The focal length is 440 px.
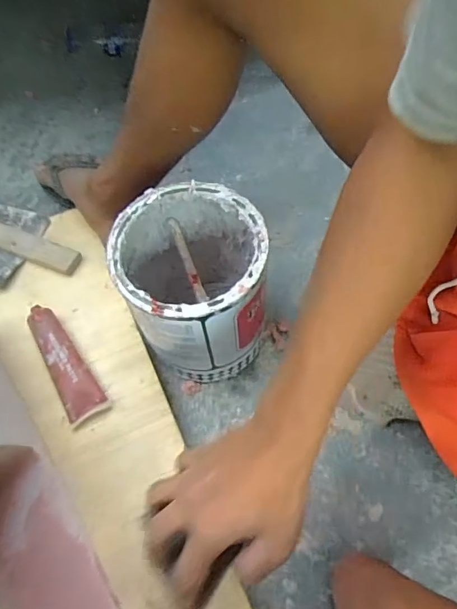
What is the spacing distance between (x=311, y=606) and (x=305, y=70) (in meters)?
0.554

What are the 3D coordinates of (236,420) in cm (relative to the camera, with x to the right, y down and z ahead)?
(1.0, 15.2, 58.0)

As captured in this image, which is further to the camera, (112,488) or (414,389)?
(112,488)

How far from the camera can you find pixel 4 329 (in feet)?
2.017

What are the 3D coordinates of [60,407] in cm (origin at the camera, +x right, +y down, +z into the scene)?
(-21.1, 12.9, 55.6)

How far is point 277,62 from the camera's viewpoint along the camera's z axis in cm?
42.4

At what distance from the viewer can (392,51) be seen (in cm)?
41.3

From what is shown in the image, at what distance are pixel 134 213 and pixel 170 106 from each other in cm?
15.0

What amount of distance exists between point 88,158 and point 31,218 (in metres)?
0.152

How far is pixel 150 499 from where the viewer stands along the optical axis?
36.3cm

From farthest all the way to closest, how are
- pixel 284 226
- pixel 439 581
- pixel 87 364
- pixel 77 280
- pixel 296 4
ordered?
pixel 284 226, pixel 77 280, pixel 87 364, pixel 439 581, pixel 296 4

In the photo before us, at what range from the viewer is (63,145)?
2.806ft

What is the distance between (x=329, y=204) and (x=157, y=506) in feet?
1.913

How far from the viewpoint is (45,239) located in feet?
2.208

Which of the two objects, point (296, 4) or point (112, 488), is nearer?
point (296, 4)

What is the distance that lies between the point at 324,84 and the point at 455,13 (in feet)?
0.734

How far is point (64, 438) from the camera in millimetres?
529

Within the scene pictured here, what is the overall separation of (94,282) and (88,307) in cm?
3.9

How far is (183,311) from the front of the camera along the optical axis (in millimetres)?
424

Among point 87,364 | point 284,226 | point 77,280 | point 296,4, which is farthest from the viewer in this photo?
point 284,226

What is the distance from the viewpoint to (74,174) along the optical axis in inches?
27.90

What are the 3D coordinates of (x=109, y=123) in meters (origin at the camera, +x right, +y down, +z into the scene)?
(-0.237, -0.359, 0.880)

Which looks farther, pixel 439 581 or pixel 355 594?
pixel 439 581
